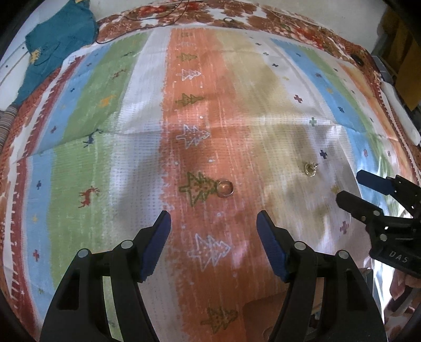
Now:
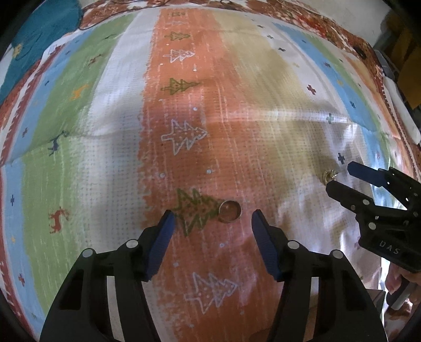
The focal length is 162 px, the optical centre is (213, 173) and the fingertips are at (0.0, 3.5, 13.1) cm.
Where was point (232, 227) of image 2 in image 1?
[227, 201]
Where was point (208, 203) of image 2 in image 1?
[209, 183]
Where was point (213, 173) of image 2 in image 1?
[213, 162]
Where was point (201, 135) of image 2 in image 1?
[206, 135]
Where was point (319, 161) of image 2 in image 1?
[301, 155]
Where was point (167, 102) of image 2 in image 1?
[180, 111]
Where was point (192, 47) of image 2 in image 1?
[199, 67]
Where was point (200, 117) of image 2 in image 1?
[205, 123]
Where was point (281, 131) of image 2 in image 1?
[268, 133]
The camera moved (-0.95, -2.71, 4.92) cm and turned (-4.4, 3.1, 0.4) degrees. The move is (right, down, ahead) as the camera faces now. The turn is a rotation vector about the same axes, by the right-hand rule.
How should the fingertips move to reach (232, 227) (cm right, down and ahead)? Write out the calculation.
Match in image 1: (227, 201)
Lens distortion: small
With the camera's turn undone = (227, 201) rotated by (4.4, -3.1, -0.4) degrees = (218, 188)
Shift in y = 188 - 227 = -39 px
Pixels from centre = 188 - 173 = 15 px
Depth = (focal length × move down - pixels from centre × move ahead) / shift = (162 × (-2.71) - 15 × 4.92) / (-39) = (-439.02 - 73.8) / (-39) = -512.82 / (-39) = 13.1 cm
Right of the camera ≈ 1.7 cm
Down from the camera ≈ 4.6 cm
From the fingertips = (right, down, depth) - fingertips = (1.7, 4.6, 13.1) - (0.0, 3.5, 13.1) = (1.7, 1.1, 0.0) cm
Between the fingers? maybe
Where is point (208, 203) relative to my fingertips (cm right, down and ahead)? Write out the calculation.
Match in image 1: (209, 183)
Lens distortion: small
With the camera's turn undone = (209, 183) rotated by (4.4, -3.1, -0.4) degrees = (200, 171)
Shift in y = 171 - 203 = -32 px
Pixels from centre = 171 - 173 = -2 px
Depth = (focal length × move down - pixels from centre × move ahead) / shift = (162 × (-2.71) - (-2) × 4.92) / (-32) = (-439.02 - (-9.84)) / (-32) = -429.18 / (-32) = 13.4 cm
Right of the camera = (x - centre x) × depth / focal length = (208 - 213) × 13.4 / 162 = -0.4 cm
Down from the camera = (y - centre y) × depth / focal length = (203 - 173) × 13.4 / 162 = 2.5 cm
From the fingertips = (right, down, depth) - fingertips = (-0.4, 2.5, 13.4) - (0.0, 3.5, 13.1) = (-0.4, -1.0, 0.3) cm
Between the fingers? maybe
